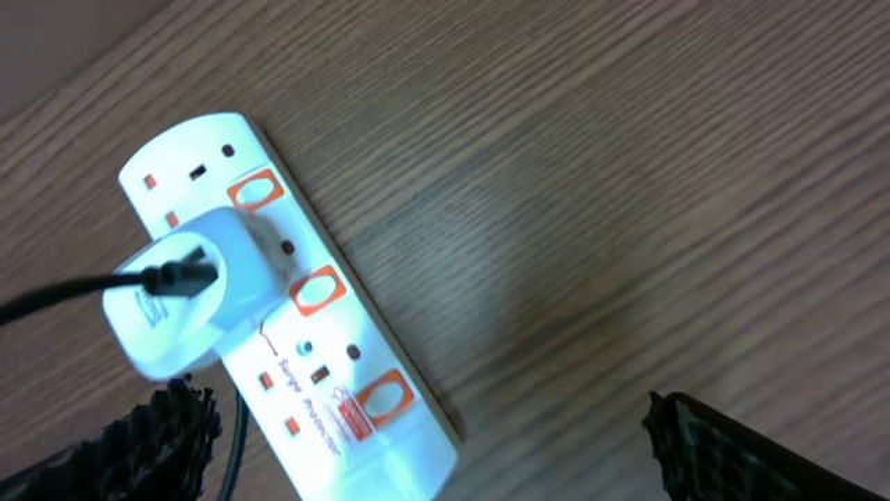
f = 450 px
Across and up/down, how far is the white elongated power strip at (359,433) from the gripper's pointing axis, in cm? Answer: The alignment correction needed for the white elongated power strip at (359,433) in the gripper frame is 3.4 centimetres left and 7.7 centimetres down.
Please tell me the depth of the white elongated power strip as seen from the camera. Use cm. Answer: The white elongated power strip lies at roughly 18.7 centimetres from the camera.
